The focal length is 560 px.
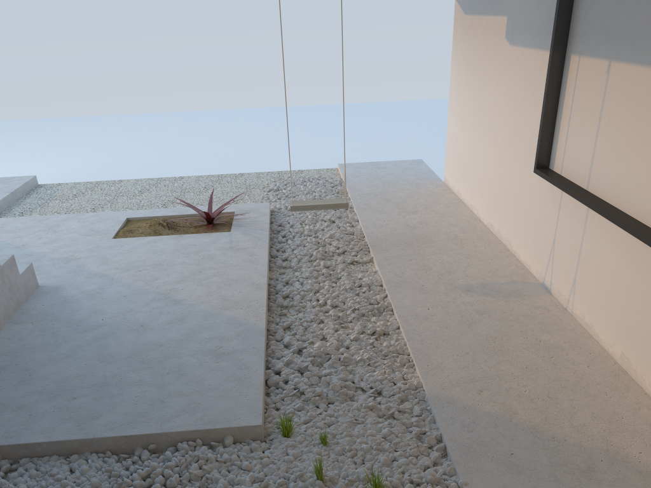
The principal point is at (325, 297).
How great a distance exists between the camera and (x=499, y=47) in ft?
14.4

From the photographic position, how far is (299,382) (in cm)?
295

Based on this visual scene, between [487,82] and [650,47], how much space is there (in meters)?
2.21

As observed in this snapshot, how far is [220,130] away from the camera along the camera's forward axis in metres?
13.0

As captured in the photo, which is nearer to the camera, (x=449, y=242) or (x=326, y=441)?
(x=326, y=441)

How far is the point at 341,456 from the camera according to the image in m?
2.51

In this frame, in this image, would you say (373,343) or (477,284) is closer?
(373,343)

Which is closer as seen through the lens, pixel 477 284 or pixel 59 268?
pixel 477 284

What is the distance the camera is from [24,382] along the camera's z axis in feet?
9.75

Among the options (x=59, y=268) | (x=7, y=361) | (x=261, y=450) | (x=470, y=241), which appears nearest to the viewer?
(x=261, y=450)

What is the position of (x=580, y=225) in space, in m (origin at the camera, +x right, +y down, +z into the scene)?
(1.52, -0.43, 3.34)

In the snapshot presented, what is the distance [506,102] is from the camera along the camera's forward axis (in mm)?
4322

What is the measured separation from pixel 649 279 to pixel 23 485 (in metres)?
3.01

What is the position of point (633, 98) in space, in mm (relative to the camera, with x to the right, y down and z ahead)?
(1493, -961, 2720)

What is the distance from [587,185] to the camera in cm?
320

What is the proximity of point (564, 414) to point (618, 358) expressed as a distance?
2.00 ft

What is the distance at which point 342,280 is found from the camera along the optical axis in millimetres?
4117

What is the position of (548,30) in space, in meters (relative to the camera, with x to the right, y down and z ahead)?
(1.42, -1.70, 3.57)

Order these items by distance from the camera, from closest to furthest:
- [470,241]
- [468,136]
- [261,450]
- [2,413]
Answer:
1. [261,450]
2. [2,413]
3. [470,241]
4. [468,136]

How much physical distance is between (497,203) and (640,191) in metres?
1.95

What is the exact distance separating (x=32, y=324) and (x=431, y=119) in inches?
456

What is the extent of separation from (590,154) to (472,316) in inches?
45.2

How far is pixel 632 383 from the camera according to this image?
9.43ft
